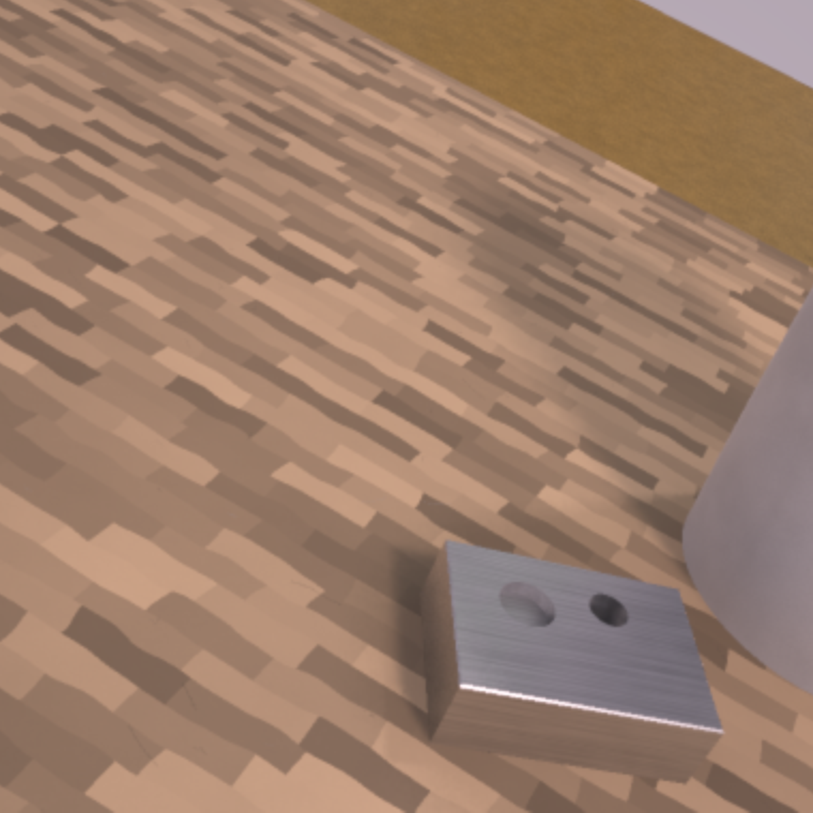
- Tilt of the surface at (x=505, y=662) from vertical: 90°
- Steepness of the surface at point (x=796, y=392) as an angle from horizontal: 88°
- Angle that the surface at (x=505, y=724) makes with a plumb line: 0°
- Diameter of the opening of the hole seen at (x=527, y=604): 1.6 cm
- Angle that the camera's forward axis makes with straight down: 56°
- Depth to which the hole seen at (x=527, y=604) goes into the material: 0.5 cm
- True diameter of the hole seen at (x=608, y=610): 1.2 cm
